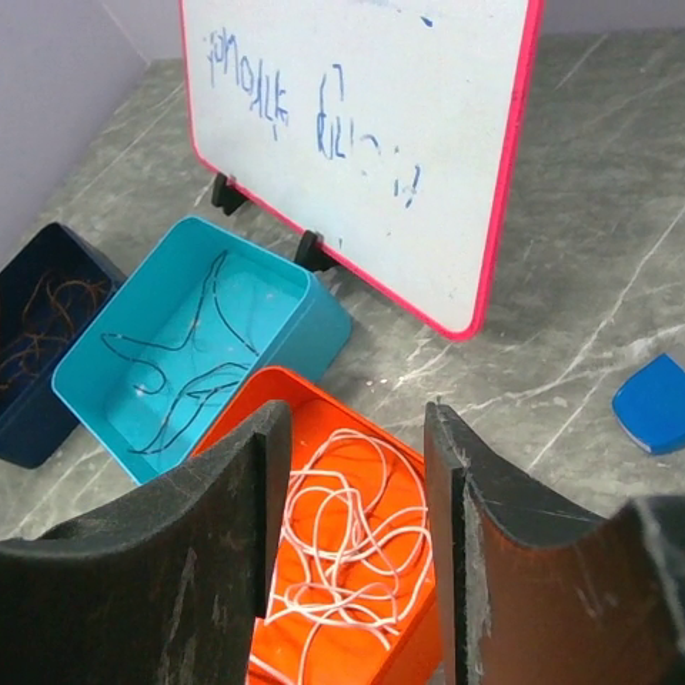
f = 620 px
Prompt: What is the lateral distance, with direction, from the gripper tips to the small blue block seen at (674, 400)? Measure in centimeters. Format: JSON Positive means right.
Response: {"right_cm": 15.8}

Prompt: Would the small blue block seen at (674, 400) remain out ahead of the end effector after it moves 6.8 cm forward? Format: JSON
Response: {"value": true}

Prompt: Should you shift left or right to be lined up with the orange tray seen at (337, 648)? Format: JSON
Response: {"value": "left"}

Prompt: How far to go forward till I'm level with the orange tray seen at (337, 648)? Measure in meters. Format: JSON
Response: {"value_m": 0.010}

